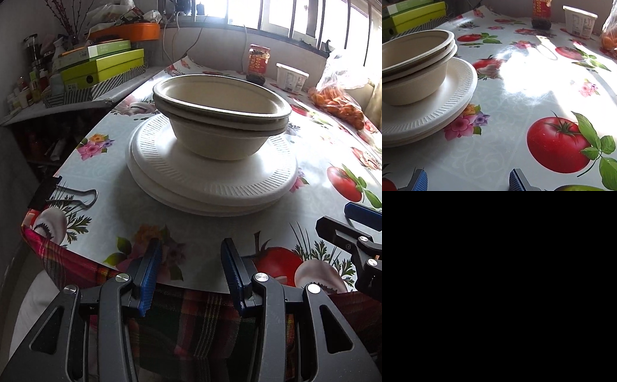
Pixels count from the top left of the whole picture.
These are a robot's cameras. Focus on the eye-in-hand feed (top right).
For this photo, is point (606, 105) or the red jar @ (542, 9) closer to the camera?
Point (606, 105).
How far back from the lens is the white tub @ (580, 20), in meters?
Approximately 0.435 meters.
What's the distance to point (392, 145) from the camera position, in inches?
Roughly 4.9 inches from the viewpoint.
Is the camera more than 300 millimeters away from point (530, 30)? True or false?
true
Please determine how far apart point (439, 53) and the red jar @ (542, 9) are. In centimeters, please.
I get 43.8 centimeters.
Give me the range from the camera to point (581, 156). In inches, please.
That's 5.3 inches.
